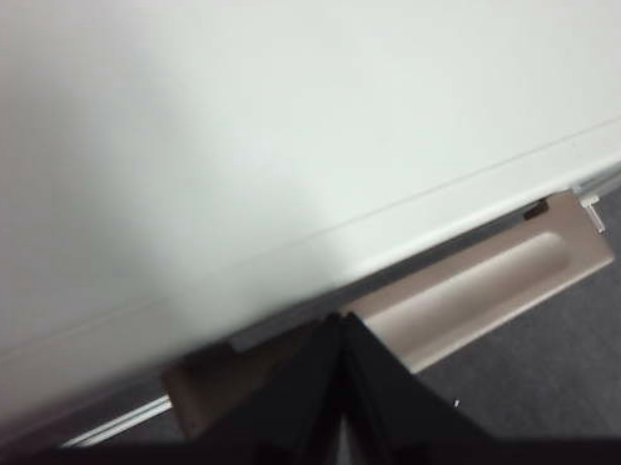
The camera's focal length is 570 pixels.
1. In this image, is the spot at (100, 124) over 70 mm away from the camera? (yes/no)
yes
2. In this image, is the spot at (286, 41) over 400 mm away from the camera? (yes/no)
no
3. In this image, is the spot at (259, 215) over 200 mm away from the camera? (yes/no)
no
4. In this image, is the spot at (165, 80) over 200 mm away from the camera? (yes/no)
no
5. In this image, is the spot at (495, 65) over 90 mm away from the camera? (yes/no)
yes
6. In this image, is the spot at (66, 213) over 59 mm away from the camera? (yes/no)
yes
